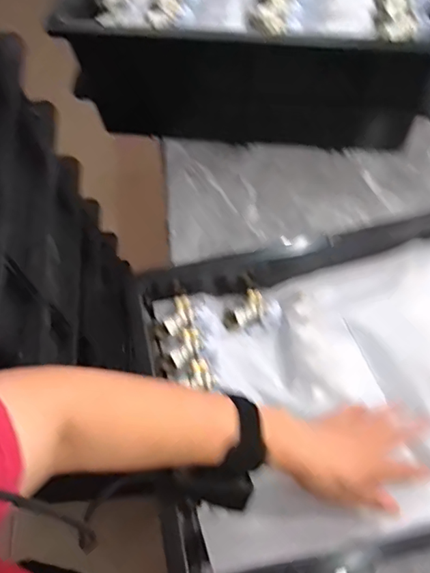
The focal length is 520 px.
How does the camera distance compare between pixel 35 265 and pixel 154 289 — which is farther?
pixel 154 289

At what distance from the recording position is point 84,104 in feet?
2.307

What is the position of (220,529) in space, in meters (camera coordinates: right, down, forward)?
(0.005, 0.219, 0.460)

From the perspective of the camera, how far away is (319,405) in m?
0.512

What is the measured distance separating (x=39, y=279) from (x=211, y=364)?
18.4cm

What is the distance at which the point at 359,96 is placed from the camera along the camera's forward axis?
0.584 m

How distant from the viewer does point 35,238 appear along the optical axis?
458 mm

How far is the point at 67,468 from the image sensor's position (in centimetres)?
33.9

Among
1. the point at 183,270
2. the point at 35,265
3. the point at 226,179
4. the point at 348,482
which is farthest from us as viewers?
the point at 226,179

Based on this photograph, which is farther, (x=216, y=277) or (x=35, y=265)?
(x=216, y=277)

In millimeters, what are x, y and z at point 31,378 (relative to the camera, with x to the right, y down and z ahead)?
(-115, 58, 328)

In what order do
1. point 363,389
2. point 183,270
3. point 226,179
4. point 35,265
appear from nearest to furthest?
point 35,265
point 363,389
point 183,270
point 226,179

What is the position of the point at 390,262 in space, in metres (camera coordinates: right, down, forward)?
(0.187, -0.024, 0.560)

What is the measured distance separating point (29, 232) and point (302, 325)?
29.0 centimetres

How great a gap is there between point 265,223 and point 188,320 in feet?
0.614

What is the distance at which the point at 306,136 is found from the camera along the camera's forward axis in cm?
68.5

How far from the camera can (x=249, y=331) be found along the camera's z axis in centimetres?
57.8

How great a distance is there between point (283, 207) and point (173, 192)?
14.7 centimetres

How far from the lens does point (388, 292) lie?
55.6 cm

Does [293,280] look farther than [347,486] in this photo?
Yes

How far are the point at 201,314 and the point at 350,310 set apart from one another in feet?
0.525

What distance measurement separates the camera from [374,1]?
63.3cm

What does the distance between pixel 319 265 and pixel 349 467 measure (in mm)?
236
